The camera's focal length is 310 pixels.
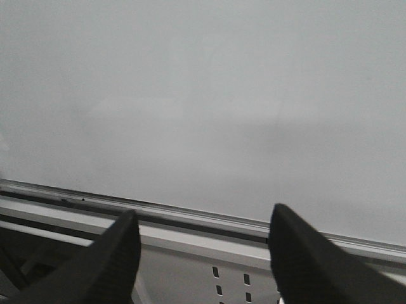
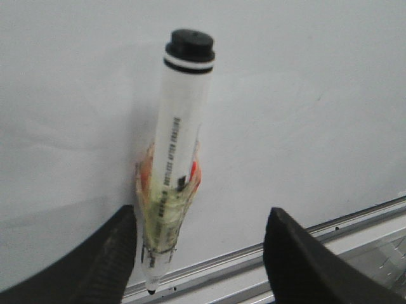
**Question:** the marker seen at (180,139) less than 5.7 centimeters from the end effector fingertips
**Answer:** Yes

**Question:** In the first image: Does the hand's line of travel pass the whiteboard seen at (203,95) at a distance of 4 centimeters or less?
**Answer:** Yes

